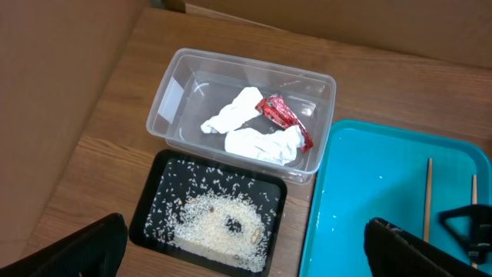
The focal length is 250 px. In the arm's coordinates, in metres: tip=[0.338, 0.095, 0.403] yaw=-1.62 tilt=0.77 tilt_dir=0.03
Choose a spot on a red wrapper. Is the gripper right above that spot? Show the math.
Red wrapper: pixel (272, 107)
Where the gripper would land: (261, 220)
Gap right in the image: about 0.024 m
Gap up in the image: about 0.220 m
Image right, in the arm's axes = (cos(yaw), sin(yaw)) = (cos(-1.62), sin(-1.62)) = (-0.049, -0.999)
Image up, in the arm's axes = (-sin(yaw), cos(yaw)) = (0.999, -0.049)
Move = gap right * image right + gap up * image up = 0.024 * (-0.049, -0.999) + 0.220 * (0.999, -0.049) = (0.219, -0.035) m
Goal = tip + move = (0.338, 0.095) + (0.219, -0.035) = (0.557, 0.060) m
Distance to move = sqrt(0.219^2 + (-0.035)^2) = 0.222 m
Lined up (within 0.02 m)? 0.222 >= 0.02, so no
